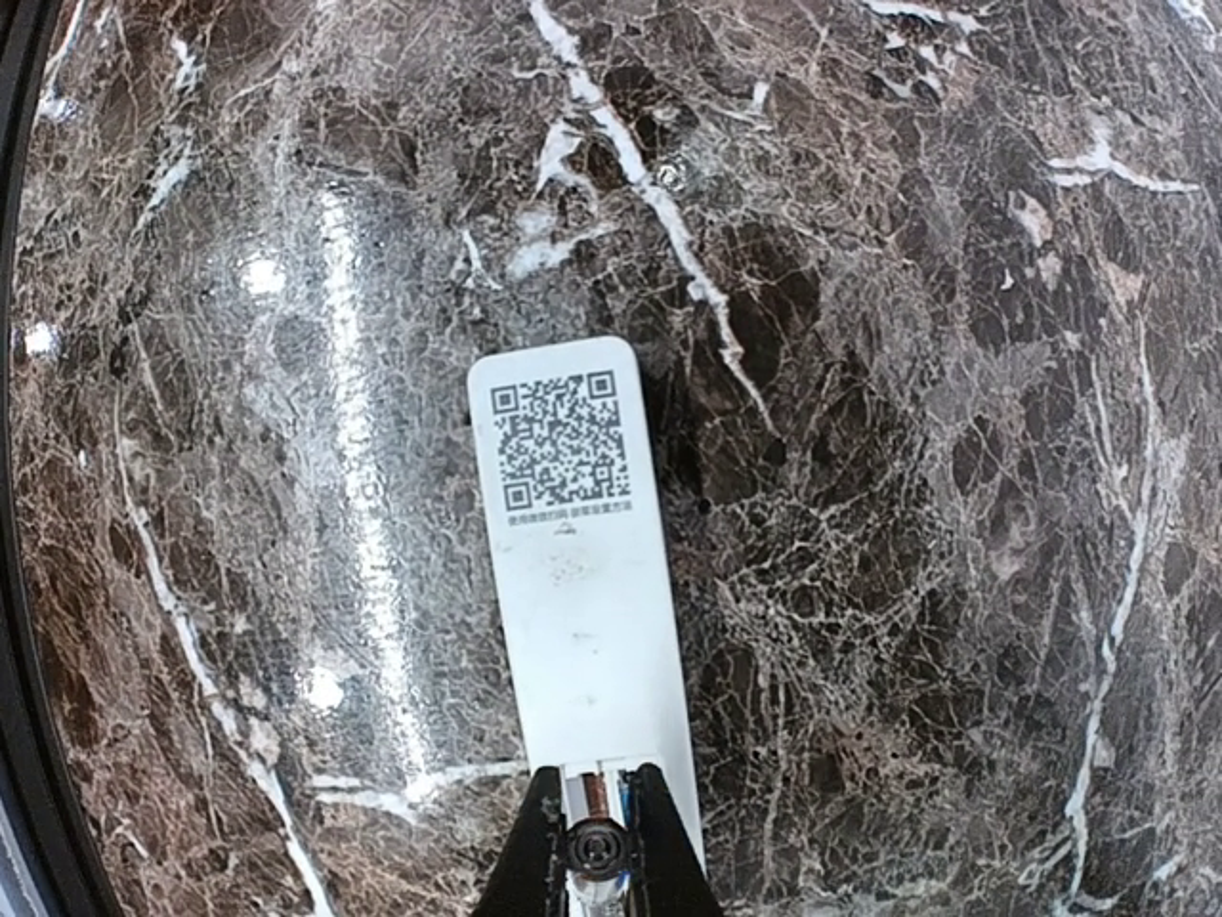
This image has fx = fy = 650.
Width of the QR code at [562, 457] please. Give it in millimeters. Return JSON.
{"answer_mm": 25}
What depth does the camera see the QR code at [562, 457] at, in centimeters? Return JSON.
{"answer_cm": 12.9}
